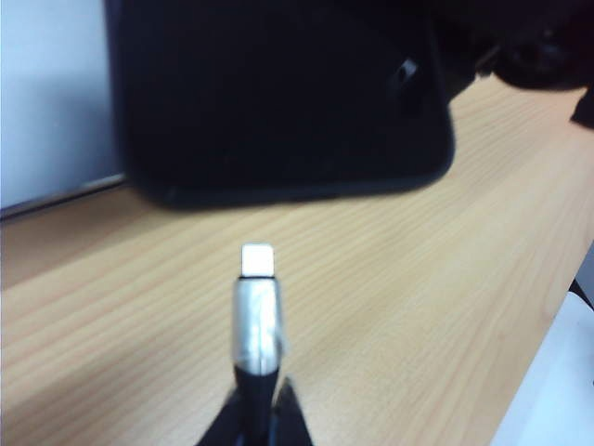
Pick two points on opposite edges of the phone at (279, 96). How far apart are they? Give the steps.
Real size ≈ 7.7 cm
Endpoints: (114, 107), (442, 87)
Apparent size = √((442 - 114)² + (107 - 87)²) = 329 px
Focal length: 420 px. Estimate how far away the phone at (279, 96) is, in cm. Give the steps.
Depth = focal length × real size / apparent size = 420 × 7.7 / 329 = 9.8 cm
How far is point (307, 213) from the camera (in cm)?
22.5
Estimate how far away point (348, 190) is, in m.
0.094
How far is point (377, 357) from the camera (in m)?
0.212
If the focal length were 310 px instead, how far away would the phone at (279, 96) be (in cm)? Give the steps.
Depth = focal length × real size / apparent size = 310 × 7.7 / 329 = 7.3 cm
